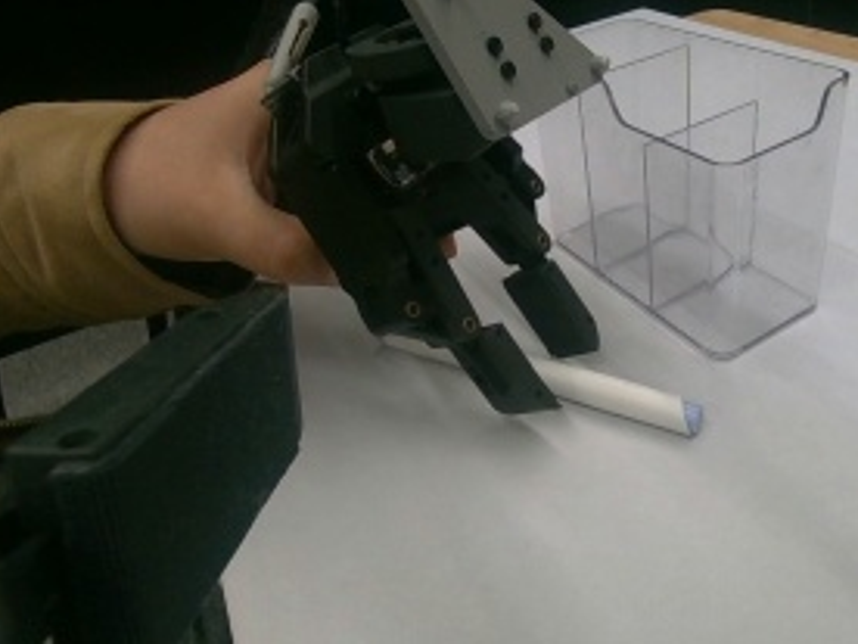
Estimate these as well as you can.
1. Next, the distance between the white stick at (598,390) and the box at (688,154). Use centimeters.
9.0
